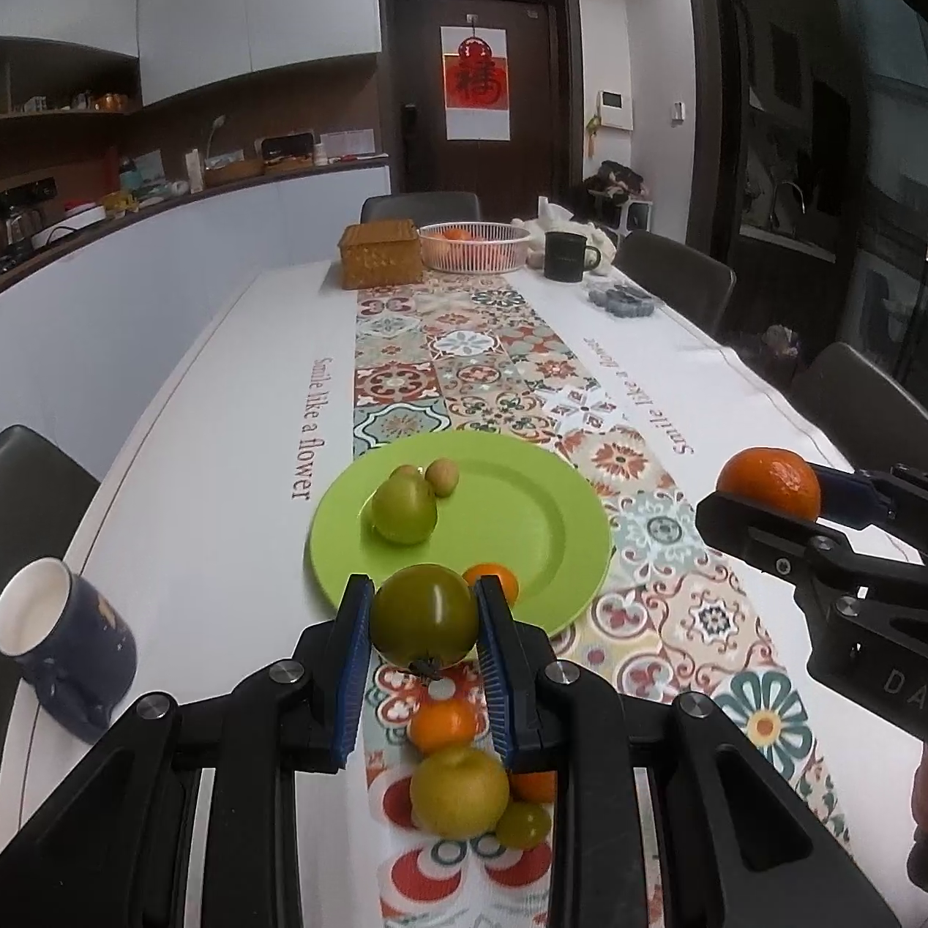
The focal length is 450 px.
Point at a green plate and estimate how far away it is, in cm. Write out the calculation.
Position in the image: (519, 509)
Edges: (318, 507), (611, 545)
Apparent size = sqrt((611 - 318)^2 + (545 - 507)^2) = 295 px
True size ≈ 22.1 cm
Distance from the camera = focal length * true size / apparent size = 450 * 22.1 / 295 = 33.7 cm
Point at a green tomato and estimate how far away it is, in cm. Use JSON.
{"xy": [426, 609], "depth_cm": 10.0}
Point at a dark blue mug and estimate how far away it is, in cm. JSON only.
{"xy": [72, 648], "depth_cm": 19.3}
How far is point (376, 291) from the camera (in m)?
0.809
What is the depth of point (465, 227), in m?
0.989
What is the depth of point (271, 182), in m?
1.492
